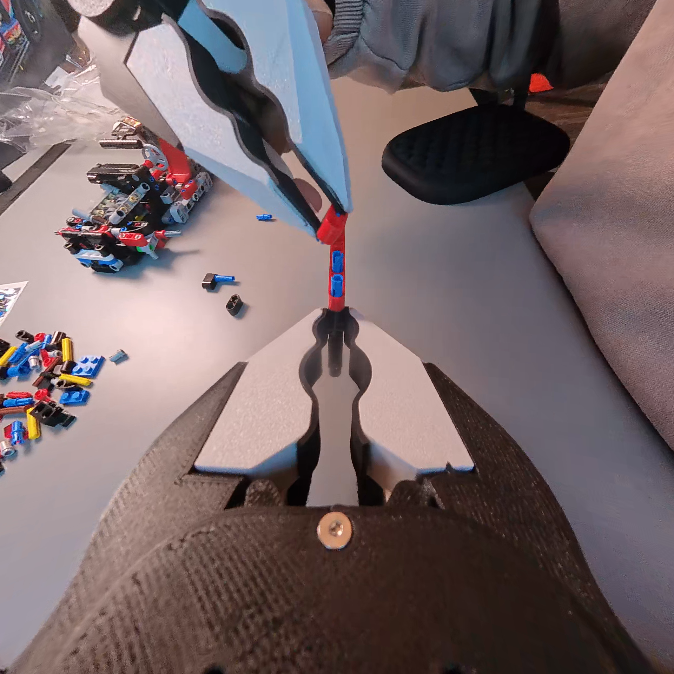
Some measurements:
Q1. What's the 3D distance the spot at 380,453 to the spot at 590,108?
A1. approximately 2664 millimeters

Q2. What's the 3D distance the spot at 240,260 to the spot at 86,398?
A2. approximately 153 millimeters

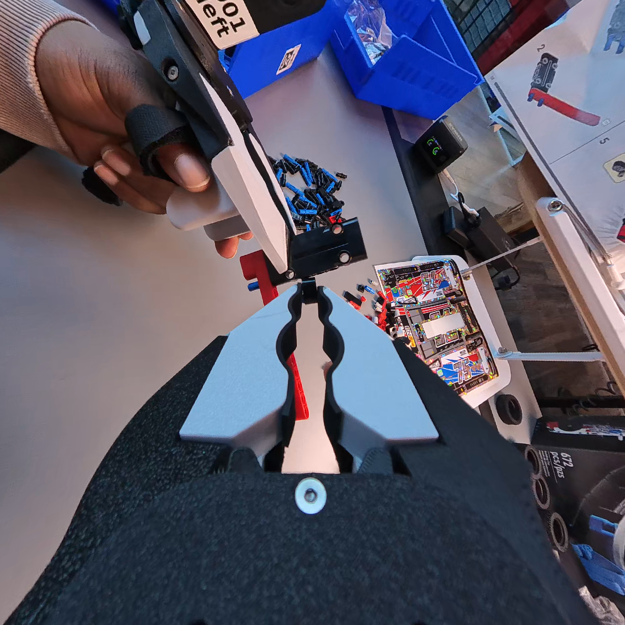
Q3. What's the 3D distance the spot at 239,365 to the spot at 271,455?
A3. approximately 163 millimeters

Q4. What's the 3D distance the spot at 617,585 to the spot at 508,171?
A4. approximately 3965 millimeters

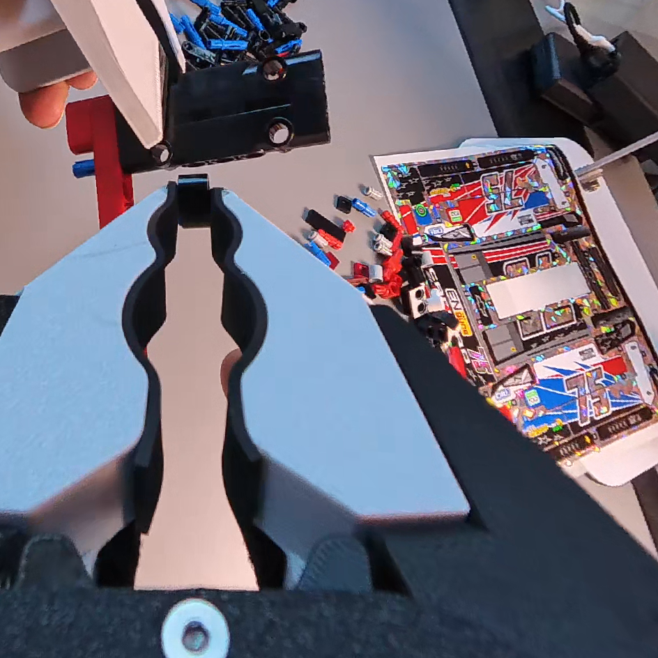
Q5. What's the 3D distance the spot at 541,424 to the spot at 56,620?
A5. approximately 343 millimeters

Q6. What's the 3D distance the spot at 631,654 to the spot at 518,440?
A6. approximately 24 millimeters

